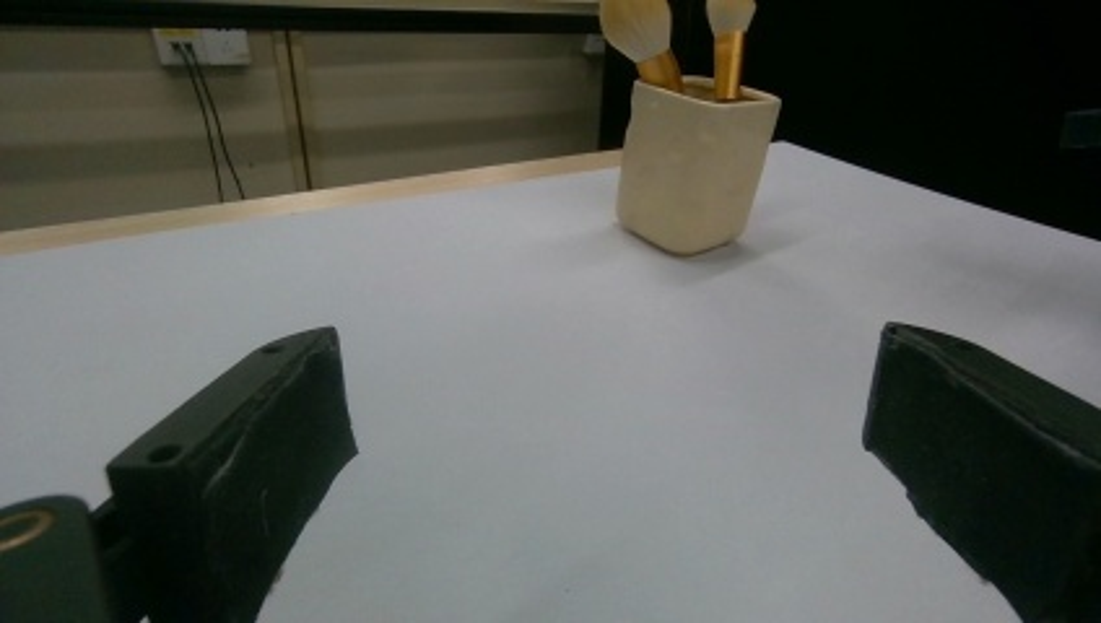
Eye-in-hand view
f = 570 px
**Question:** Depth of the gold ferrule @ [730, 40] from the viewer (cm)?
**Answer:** About 35.2 cm.

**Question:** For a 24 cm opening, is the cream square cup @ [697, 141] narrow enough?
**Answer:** Yes.

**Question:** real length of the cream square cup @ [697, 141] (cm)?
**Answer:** About 13.7 cm.

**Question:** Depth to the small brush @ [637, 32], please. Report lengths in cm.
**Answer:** About 35.9 cm.

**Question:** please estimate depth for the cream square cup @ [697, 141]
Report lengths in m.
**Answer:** About 0.360 m.

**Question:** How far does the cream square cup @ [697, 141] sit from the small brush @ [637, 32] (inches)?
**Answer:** About 3.1 in.

